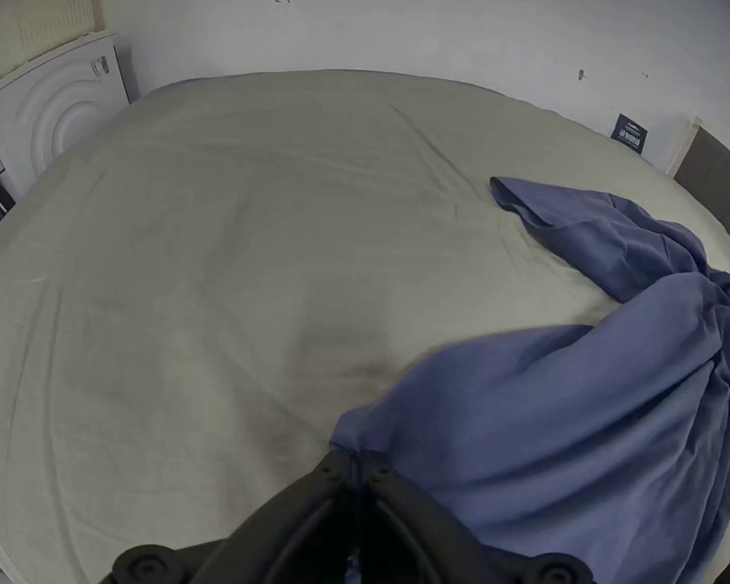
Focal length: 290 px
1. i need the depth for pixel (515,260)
8 inches.
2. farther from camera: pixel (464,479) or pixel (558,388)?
Pixel (558,388).
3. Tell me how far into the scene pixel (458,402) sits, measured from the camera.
5 inches.
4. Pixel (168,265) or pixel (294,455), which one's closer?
Pixel (294,455).
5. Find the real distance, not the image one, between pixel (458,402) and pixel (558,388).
3 inches.
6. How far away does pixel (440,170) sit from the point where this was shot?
11 inches.
